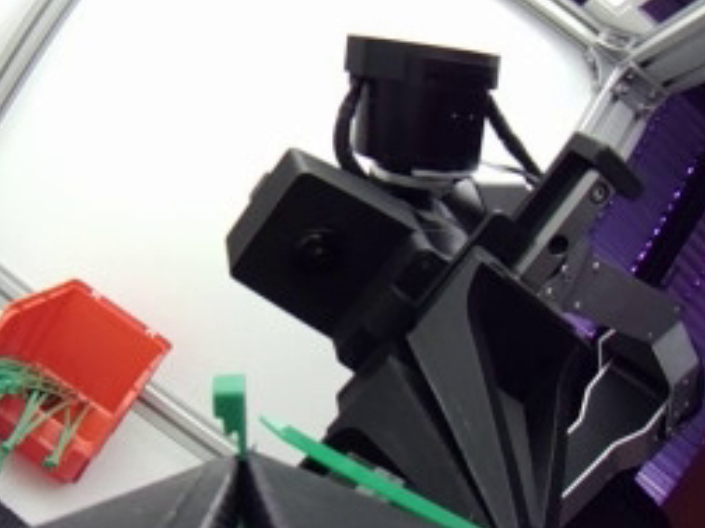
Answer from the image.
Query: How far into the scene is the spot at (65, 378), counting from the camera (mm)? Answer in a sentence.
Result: From the viewpoint of this photo, the spot at (65, 378) is 674 mm away.
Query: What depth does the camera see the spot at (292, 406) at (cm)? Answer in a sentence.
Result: The camera is separated from the spot at (292, 406) by 81.9 cm.
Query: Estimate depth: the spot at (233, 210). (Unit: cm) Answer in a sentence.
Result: Relative to the camera, the spot at (233, 210) sits at a depth of 80.8 cm.
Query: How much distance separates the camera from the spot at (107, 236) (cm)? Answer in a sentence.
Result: The spot at (107, 236) sits 80.4 cm from the camera.
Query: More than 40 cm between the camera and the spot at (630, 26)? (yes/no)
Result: Yes
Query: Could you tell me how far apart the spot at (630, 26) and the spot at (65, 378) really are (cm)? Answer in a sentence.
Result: As the crow flies, the spot at (630, 26) to the spot at (65, 378) is 82.9 cm.
